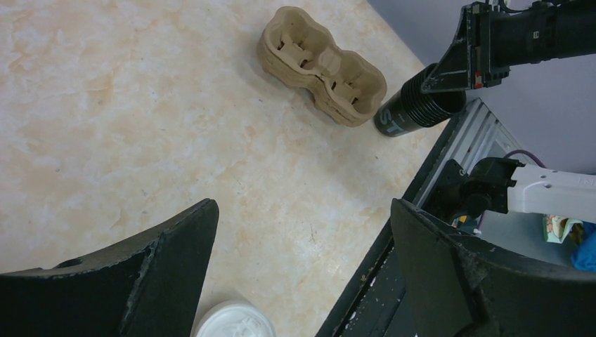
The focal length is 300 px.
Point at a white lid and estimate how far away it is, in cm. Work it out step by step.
Location: (235, 319)
Endpoints: (202, 319), (268, 319)
Size in the image = 268 − 202 = 66 px
Physical size ≈ 7.6 cm
Depth = focal length × physical size ÷ size in the image = 300 × 7.6 ÷ 66 = 34.5 cm
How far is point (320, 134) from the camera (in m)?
0.529
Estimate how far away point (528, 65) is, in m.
0.632
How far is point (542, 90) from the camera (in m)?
0.648
